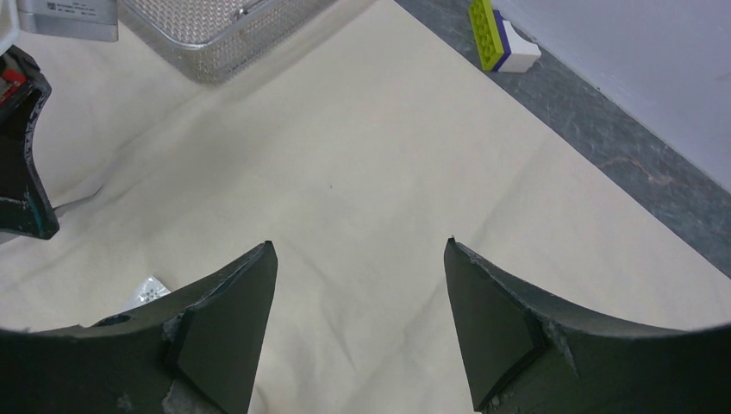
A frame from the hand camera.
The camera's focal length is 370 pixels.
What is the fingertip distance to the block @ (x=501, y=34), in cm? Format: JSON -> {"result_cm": 38.5}
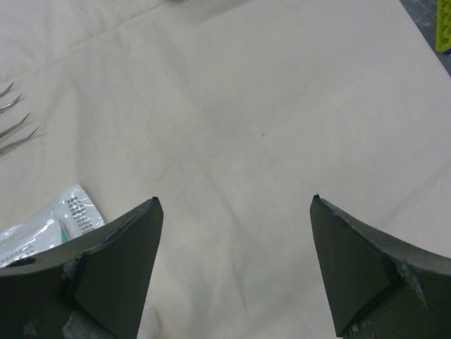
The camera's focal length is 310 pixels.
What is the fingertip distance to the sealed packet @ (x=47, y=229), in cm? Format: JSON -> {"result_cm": 17.7}
